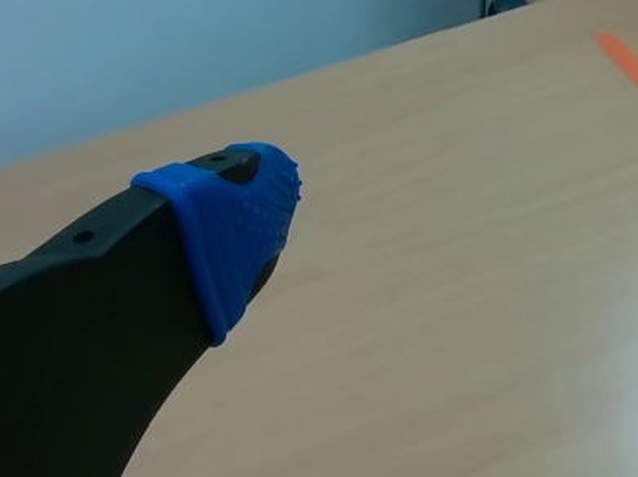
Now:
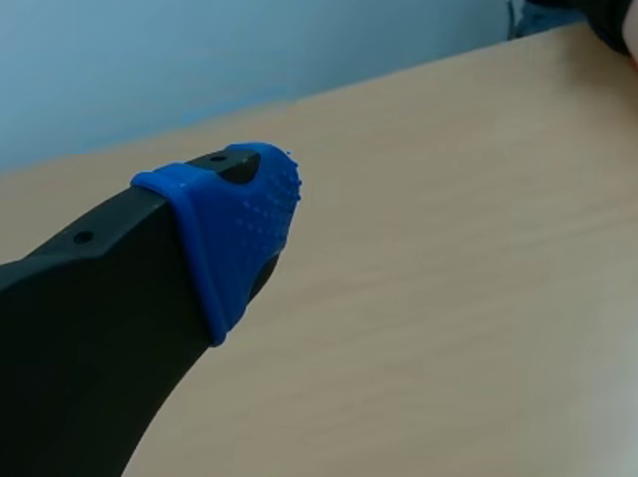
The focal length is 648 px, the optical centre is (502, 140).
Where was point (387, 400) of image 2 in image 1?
[352, 386]
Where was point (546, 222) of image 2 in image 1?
[513, 200]
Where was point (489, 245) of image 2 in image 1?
[455, 225]
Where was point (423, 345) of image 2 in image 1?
[389, 328]
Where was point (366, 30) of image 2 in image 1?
[335, 13]
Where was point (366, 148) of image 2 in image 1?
[330, 131]
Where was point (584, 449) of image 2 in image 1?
[551, 427]
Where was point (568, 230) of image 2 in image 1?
[534, 208]
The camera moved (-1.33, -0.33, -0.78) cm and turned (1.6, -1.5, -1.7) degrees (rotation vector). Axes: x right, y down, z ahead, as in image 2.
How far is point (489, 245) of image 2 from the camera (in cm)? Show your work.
Same point in image 1: (455, 225)
Lens distortion: small
Without the rotation = (455, 225) rotated by (-1.6, 1.5, 1.7) degrees = (469, 242)
Disparity in x = 469 - 489 = -20 px
Pixels from centre = 469 - 502 = -33 px
Depth = (focal length * move right - pixels from centre * move ahead) / disparity = (648 * (-1.33) - (-33) * (-0.78)) / (-20) = (-861.84 - 25.74) / (-20) = -887.58 / (-20) = 44.4 cm
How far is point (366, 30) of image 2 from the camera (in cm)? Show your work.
Same point in image 1: (335, 13)
Lens distortion: small
Without the rotation = (335, 13) rotated by (-1.6, 1.5, 1.7) degrees = (357, 28)
Disparity in x = 357 - 366 = -9 px, too small to triangulate
Depth ~ 103.5 cm
